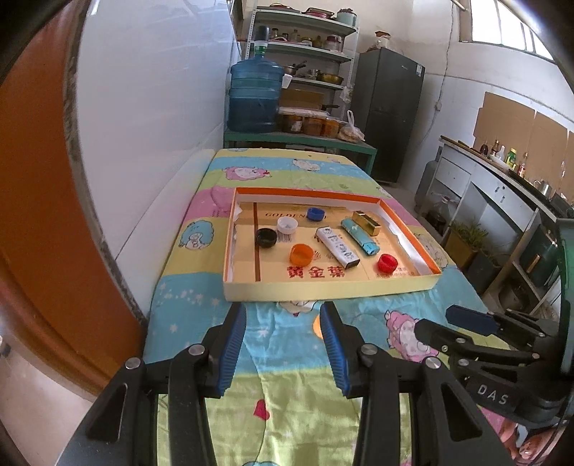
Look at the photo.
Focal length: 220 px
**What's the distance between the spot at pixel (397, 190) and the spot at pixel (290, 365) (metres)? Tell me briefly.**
2.416 metres or so.

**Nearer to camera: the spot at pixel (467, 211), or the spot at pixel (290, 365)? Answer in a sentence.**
That's the spot at pixel (290, 365).

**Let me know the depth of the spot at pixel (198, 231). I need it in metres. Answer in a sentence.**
That's 0.322 metres.

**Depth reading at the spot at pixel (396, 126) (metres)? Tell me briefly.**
Roughly 1.747 metres.

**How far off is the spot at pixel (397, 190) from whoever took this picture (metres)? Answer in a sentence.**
The depth is 2.120 metres.

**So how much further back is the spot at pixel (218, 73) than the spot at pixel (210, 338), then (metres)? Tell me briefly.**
0.445 metres.

